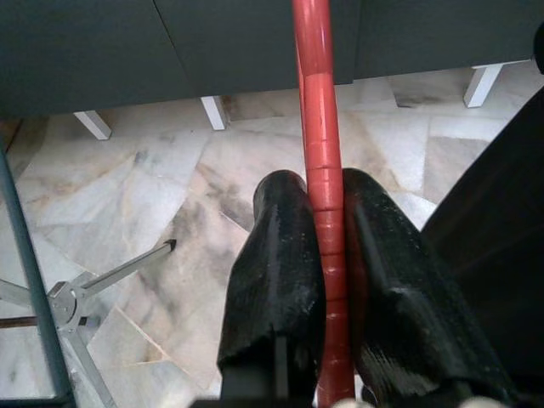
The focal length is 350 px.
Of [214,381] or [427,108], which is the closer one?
[214,381]

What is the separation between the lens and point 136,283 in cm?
89.3

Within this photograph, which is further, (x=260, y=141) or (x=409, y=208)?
(x=260, y=141)

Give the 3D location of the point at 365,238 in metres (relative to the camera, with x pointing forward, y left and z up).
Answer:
(0.065, -0.018, -0.007)

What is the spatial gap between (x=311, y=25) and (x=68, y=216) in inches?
45.88

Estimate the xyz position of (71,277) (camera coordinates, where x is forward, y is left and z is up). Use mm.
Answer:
(940, 551, -206)

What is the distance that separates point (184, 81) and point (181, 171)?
34.7 centimetres

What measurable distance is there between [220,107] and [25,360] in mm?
833

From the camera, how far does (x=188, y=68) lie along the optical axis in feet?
2.430

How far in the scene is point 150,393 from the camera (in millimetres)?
753

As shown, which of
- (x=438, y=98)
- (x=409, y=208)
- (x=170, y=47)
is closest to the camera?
(x=170, y=47)

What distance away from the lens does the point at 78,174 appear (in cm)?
114.0

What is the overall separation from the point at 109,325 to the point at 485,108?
117.8 cm

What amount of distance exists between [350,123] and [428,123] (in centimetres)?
22.3

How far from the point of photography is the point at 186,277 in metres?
0.876

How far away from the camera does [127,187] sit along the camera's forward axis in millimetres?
1067

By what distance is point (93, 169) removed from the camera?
1139 mm

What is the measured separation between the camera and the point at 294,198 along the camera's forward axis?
0.075 m

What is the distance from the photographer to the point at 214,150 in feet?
3.510

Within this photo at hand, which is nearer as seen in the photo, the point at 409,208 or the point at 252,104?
the point at 409,208

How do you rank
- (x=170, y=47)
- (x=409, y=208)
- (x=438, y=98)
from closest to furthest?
(x=170, y=47) → (x=409, y=208) → (x=438, y=98)

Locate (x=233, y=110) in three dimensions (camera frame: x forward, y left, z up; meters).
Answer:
(1.140, 0.130, 0.304)

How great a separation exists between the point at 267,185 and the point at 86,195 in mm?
1160
